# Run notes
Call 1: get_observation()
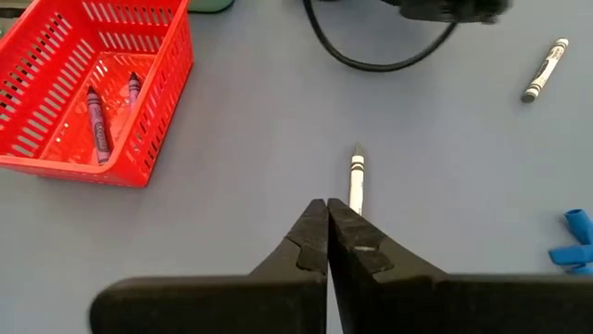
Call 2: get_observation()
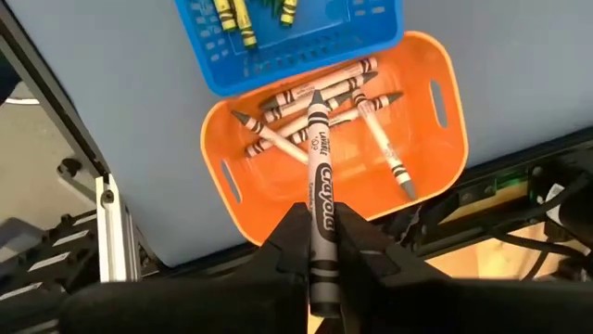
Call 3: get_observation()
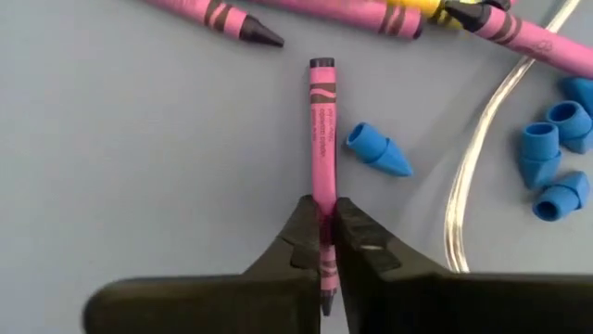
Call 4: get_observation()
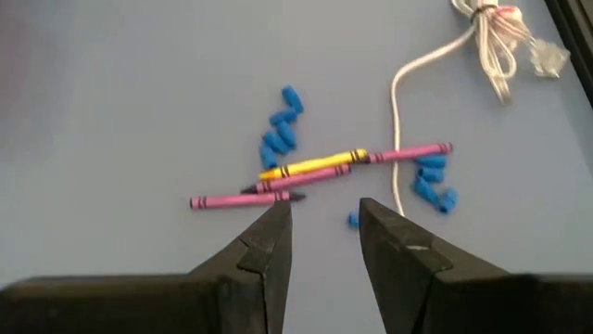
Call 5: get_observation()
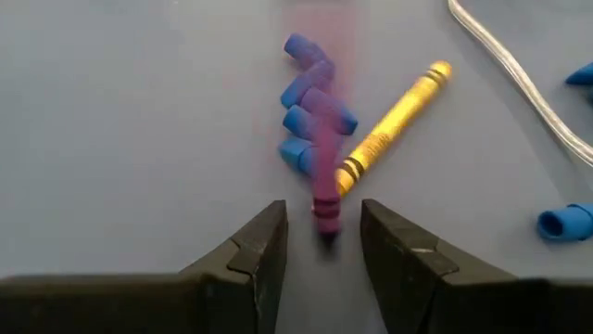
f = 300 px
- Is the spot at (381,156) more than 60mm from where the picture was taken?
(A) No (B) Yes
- B
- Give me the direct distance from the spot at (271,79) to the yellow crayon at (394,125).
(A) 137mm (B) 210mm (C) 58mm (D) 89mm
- C
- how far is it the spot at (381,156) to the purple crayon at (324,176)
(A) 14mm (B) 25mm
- B
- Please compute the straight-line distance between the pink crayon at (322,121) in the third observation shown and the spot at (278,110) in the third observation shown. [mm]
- 15mm
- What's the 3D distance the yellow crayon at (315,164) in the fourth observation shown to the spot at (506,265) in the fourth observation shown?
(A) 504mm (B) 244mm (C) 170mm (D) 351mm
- C
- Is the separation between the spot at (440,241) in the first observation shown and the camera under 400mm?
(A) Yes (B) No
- A
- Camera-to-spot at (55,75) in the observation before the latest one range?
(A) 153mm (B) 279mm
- B
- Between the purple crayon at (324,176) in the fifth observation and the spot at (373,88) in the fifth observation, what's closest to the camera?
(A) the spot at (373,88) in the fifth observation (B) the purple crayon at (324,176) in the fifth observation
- B
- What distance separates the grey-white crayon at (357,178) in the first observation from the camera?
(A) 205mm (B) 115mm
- A
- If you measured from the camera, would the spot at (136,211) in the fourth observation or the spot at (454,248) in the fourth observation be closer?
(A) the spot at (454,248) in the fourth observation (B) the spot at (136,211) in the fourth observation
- A
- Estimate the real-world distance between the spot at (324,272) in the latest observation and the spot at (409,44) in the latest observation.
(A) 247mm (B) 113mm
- B
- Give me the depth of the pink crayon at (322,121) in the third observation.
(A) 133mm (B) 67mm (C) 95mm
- C
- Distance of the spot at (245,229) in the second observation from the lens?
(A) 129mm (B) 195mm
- B
